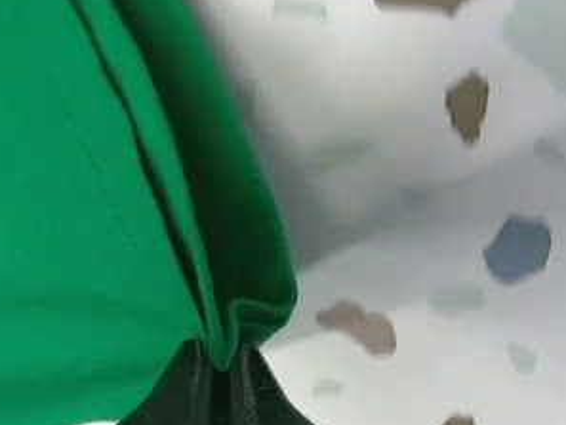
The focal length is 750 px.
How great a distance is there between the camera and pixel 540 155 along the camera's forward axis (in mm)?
143

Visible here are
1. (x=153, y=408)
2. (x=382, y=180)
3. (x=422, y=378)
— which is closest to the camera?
(x=153, y=408)

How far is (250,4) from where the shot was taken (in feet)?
0.484

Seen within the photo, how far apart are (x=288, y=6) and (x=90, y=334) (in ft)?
0.331

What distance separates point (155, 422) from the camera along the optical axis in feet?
0.308

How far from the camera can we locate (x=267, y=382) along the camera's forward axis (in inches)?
4.48

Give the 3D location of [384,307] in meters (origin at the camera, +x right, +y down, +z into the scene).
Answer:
(0.022, 0.022, 0.170)

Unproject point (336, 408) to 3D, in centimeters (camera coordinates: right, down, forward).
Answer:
(1.3, 5.0, 18.9)

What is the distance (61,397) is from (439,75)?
138mm

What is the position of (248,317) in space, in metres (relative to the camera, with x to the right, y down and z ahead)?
(-0.008, 0.023, 0.161)

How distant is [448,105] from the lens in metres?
0.144

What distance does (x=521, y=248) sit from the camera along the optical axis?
0.501ft

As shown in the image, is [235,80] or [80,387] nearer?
[235,80]

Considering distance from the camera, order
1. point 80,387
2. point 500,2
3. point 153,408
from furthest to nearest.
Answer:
1. point 80,387
2. point 500,2
3. point 153,408

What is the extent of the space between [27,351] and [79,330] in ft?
0.073

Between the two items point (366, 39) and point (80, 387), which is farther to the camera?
point (80, 387)

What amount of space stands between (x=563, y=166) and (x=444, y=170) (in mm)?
21

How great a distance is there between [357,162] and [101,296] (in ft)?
0.249

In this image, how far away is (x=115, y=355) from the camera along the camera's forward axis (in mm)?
195

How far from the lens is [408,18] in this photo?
0.139 metres

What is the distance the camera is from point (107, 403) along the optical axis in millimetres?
203

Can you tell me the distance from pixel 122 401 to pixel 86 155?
0.071 m

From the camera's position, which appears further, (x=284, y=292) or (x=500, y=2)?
(x=284, y=292)
